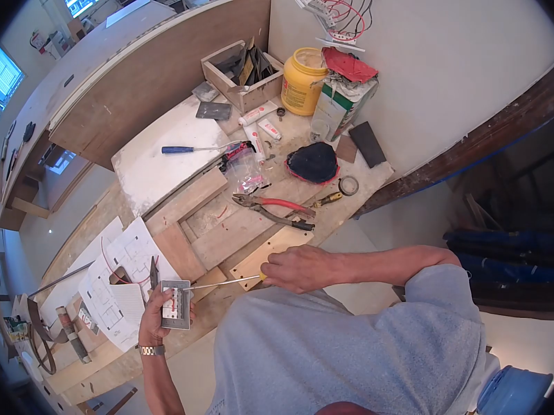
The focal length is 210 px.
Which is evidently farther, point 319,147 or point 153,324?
point 319,147

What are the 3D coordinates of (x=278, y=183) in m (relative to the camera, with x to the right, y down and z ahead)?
(0.004, -0.070, 0.616)

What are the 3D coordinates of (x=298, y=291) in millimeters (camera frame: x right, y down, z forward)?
(40, 156, 371)

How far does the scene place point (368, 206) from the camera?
3.512 feet

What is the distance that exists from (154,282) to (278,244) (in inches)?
14.96

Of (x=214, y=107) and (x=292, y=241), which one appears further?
(x=214, y=107)

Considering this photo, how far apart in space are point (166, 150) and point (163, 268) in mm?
368

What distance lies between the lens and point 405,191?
73.2 centimetres

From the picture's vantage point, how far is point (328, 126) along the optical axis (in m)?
0.624

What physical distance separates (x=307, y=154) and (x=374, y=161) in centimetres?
23.9

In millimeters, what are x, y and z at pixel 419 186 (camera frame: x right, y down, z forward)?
(527, -76, 655)

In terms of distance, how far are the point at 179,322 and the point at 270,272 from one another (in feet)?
0.866

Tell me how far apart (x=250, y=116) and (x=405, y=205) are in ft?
5.582

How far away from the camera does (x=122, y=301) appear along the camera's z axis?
1.580 feet

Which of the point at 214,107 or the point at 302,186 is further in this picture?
the point at 214,107

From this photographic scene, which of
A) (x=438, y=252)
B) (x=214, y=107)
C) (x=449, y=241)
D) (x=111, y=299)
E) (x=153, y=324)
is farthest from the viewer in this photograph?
(x=449, y=241)

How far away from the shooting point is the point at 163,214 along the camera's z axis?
0.576m

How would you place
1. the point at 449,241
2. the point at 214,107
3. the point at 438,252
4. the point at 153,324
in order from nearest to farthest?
1. the point at 438,252
2. the point at 153,324
3. the point at 214,107
4. the point at 449,241

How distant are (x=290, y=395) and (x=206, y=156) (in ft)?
2.099

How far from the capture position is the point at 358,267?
347mm

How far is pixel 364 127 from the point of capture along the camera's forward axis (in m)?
0.669

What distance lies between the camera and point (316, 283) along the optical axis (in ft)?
1.165

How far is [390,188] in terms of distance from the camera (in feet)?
2.628
